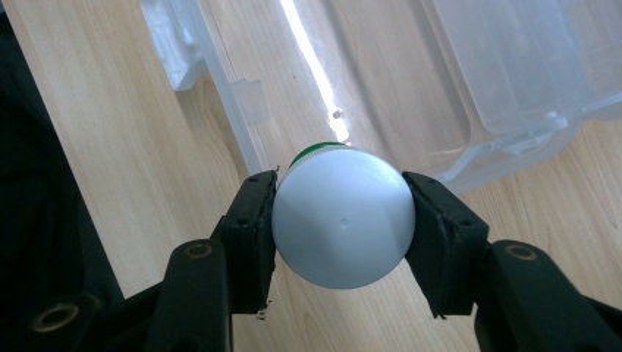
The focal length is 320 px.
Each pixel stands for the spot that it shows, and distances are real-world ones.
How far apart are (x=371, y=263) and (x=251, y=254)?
0.104 feet

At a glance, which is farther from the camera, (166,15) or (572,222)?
(572,222)

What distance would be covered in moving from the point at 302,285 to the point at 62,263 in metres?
0.25

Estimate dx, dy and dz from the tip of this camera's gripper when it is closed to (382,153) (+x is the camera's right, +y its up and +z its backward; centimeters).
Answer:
(5.3, 2.6, -16.1)

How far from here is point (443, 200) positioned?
8.1 centimetres

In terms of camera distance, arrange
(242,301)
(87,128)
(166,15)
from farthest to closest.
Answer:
(87,128) → (166,15) → (242,301)

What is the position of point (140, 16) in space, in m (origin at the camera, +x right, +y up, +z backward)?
(-0.143, 0.134, -0.266)

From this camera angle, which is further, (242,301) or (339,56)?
(339,56)

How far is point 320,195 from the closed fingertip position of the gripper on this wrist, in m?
0.03

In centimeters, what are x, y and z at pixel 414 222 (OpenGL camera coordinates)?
(2.8, -1.3, -8.6)

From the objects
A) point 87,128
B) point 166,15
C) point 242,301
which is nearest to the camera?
point 242,301

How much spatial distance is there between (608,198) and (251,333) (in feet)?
1.10

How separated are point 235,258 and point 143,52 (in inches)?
10.26

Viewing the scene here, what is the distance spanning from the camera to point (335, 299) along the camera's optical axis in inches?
10.60

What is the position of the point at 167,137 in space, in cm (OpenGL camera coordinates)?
(-11.9, 3.2, -26.6)

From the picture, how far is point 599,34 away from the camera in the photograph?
290 millimetres

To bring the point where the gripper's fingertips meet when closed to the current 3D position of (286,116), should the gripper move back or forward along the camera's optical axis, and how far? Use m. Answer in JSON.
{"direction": "forward", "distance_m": 0.157}

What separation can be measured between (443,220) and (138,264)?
263 millimetres

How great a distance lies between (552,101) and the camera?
0.932 ft

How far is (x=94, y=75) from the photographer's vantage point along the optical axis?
26.4cm

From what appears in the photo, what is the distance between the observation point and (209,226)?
0.871 ft

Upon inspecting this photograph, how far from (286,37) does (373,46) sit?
0.246 feet

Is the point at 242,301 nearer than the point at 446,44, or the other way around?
the point at 242,301

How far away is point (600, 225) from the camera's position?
0.28 metres

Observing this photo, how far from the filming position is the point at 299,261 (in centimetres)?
8.4

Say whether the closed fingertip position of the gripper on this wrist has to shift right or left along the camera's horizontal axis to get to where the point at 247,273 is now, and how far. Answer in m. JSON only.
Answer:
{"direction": "left", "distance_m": 0.023}

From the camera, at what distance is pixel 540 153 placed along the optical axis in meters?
0.28
